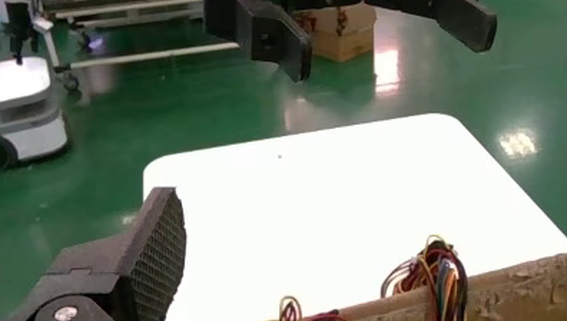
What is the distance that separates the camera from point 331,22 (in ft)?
9.923

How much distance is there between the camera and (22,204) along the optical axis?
7.106 ft

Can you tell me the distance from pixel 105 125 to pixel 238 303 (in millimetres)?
1959

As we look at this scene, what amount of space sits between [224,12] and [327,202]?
67.3cm

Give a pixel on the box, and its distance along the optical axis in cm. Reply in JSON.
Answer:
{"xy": [547, 314], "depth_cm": 43.7}

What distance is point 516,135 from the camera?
2.279 m

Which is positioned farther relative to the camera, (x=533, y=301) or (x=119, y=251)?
(x=533, y=301)

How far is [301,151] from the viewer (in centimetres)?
110.7

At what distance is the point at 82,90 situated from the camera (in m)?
2.895

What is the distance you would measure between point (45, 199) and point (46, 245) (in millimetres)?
261

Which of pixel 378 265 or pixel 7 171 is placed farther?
pixel 7 171

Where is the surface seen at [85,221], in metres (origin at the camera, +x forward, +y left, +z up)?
(2.057, 0.628, -0.196)

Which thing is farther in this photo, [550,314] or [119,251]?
[550,314]

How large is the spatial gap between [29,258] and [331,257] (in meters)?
1.345

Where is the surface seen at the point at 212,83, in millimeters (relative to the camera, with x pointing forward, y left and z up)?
(2875, 313, 345)

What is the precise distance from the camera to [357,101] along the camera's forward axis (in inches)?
103.57

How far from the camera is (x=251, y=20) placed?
28.9 centimetres

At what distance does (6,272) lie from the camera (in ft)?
6.122

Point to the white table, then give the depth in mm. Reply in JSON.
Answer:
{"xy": [344, 194], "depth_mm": 983}
